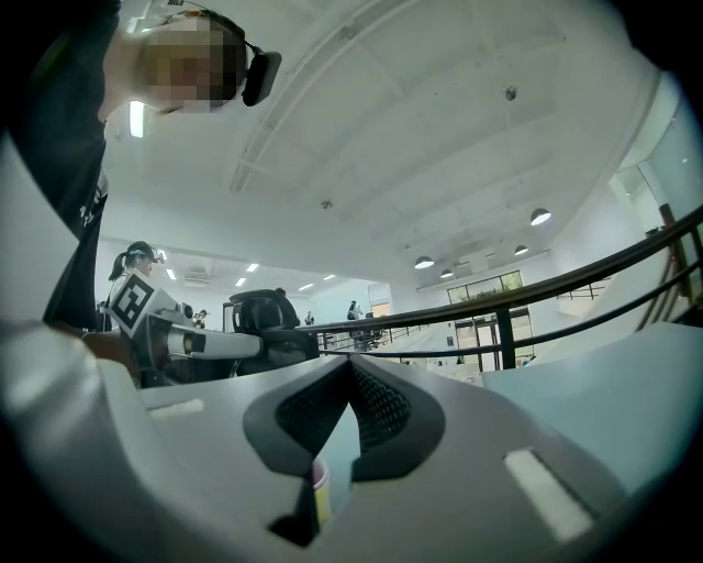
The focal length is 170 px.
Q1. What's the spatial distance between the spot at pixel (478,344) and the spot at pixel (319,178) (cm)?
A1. Roughly 842.2 cm.

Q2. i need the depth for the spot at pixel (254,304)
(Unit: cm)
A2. Roughly 55.9 cm.

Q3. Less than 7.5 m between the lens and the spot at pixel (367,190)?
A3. Yes.

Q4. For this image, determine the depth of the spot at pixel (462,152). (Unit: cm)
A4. Roughly 239.7 cm.

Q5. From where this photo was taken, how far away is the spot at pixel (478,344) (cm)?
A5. Roughly 594.9 cm.

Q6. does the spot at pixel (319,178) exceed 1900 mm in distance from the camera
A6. Yes.

